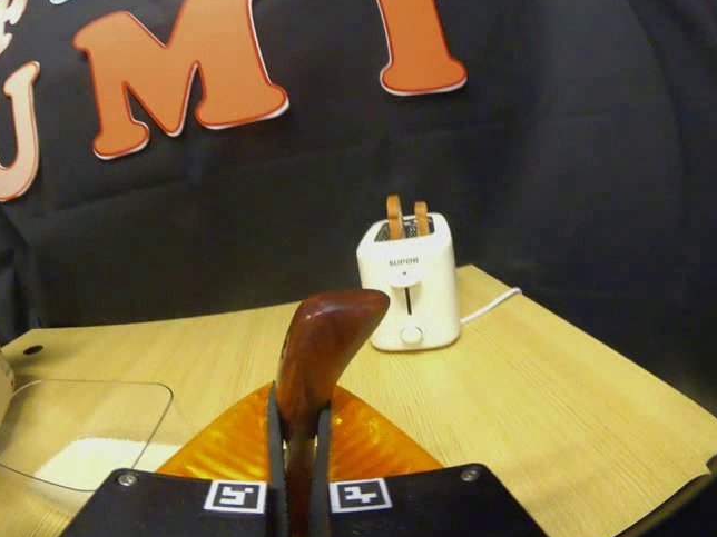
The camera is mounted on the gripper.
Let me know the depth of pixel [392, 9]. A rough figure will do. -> Somewhere near 443 mm.
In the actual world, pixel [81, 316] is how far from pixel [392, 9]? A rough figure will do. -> Straight line: 975 mm.
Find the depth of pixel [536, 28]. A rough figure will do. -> Its depth is about 461 mm.
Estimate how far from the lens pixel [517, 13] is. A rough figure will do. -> The camera is 455 mm from pixel [517, 13].
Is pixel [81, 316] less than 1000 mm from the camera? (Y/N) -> Y.
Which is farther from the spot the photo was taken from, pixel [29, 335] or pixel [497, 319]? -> Pixel [29, 335] lies farther out.
